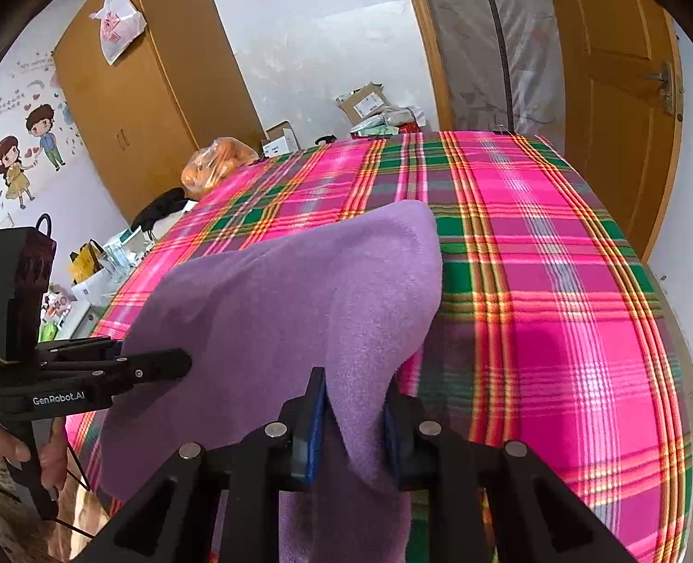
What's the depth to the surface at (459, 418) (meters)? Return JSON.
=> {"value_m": 0.142}
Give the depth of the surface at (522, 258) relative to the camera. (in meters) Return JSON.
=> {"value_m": 0.216}
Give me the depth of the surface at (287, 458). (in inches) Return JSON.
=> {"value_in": 2.6}
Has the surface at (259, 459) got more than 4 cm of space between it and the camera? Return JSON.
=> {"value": true}
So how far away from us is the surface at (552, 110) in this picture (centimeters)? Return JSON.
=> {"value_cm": 113.6}
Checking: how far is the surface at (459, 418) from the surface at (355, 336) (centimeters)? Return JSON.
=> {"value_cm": 8.7}
